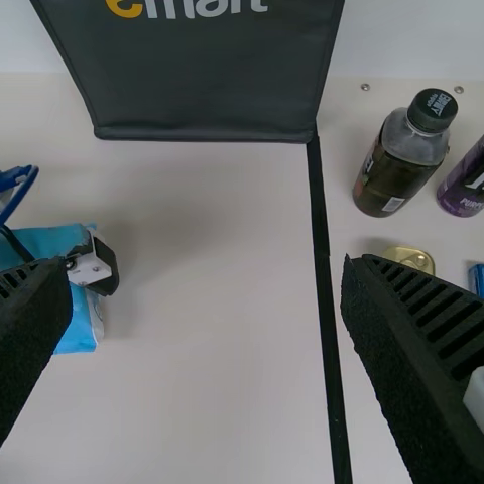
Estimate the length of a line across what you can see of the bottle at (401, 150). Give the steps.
Real size ≈ 6.6 cm
Opposite edges: (377, 138), (436, 168)
Size in the image = √((436 − 377)² + (168 − 138)²) = 66 px
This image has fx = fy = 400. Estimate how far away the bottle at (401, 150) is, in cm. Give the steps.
Distance = focal length × real size / size in the image = 400 × 6.6 / 66 = 40.0 cm
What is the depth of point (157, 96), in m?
0.482
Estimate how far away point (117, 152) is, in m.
0.536
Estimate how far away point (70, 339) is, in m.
0.390
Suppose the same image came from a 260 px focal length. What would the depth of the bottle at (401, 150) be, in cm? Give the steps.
Distance = focal length × real size / size in the image = 260 × 6.6 / 66 = 26.0 cm
